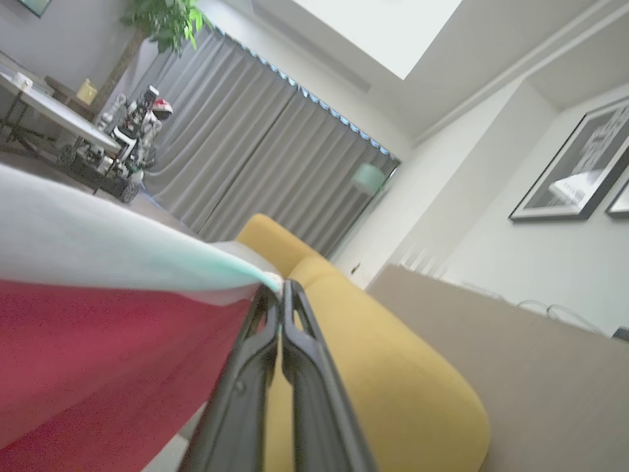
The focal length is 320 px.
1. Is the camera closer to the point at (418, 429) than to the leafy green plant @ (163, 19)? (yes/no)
Yes.
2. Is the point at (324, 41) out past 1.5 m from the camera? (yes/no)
Yes.
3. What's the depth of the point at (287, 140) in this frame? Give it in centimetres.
387.6 cm.
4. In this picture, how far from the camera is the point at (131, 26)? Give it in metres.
3.015 m.
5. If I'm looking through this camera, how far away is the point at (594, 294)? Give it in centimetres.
100.9 cm.
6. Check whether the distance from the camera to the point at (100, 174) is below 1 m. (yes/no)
No.
